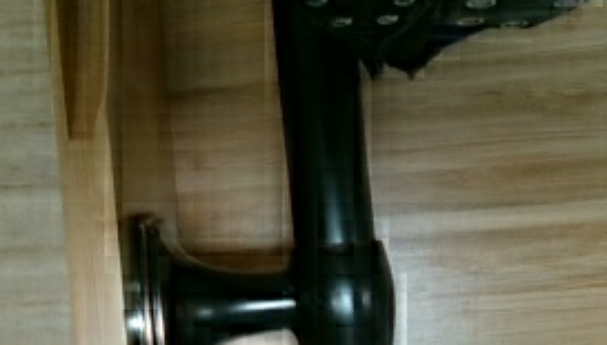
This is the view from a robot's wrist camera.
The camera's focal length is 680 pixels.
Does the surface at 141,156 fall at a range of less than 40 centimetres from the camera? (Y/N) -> Y
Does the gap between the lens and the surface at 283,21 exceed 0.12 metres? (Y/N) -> Y
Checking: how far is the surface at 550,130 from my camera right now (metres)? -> 0.247 metres
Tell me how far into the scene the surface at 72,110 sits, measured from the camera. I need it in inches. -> 6.0 inches
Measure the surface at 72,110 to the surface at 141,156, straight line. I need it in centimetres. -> 3.5 centimetres
